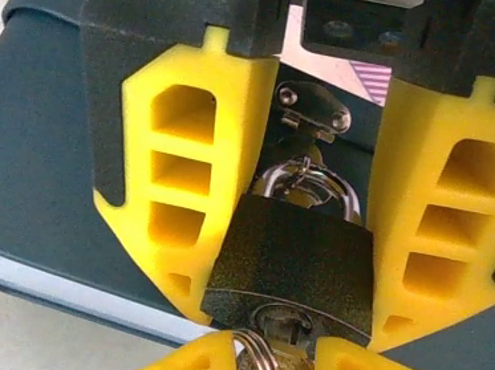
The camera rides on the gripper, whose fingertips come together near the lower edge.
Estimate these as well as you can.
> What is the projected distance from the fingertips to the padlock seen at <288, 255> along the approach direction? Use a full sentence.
Depth-wise, along the approach, the padlock seen at <288, 255> lies in front of the fingers by 0.5 inches.
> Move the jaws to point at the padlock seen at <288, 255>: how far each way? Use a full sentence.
Along its own axes, the gripper should go toward the padlock seen at <288, 255> by 0.1 inches right and 0.6 inches up.
